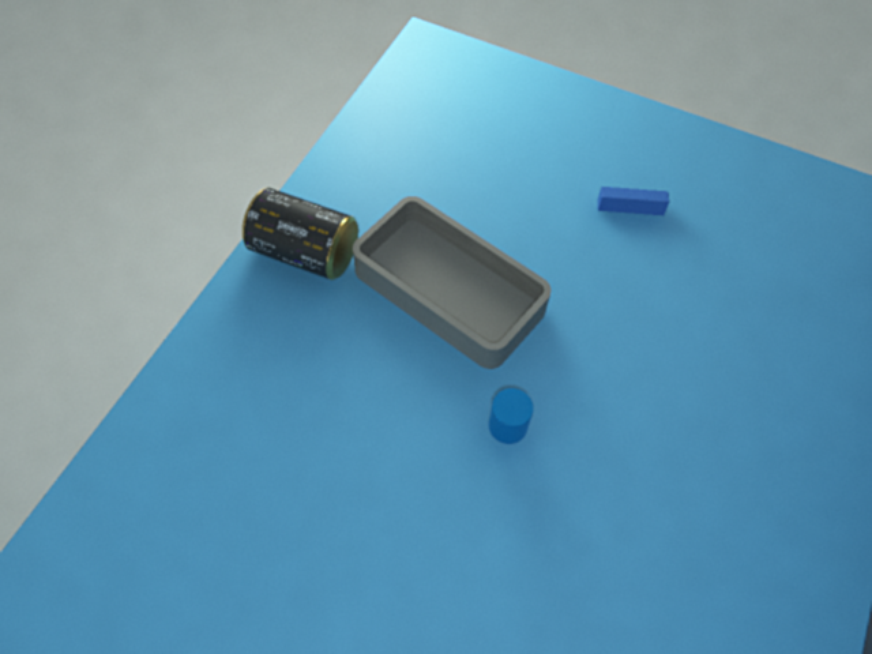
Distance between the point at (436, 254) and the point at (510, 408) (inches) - 9 inches
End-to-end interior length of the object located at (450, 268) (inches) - 8 inches
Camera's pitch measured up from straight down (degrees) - 31 degrees
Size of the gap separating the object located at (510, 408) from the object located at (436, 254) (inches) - 2 inches
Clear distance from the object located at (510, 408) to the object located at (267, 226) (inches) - 9 inches
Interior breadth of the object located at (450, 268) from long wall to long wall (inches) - 4 inches
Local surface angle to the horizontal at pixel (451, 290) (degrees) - 0 degrees
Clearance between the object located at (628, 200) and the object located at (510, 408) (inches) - 11 inches
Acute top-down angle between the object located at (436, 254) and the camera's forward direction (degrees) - 53 degrees
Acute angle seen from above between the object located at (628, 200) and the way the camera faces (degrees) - 88 degrees
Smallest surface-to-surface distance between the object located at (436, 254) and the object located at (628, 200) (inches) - 6 inches
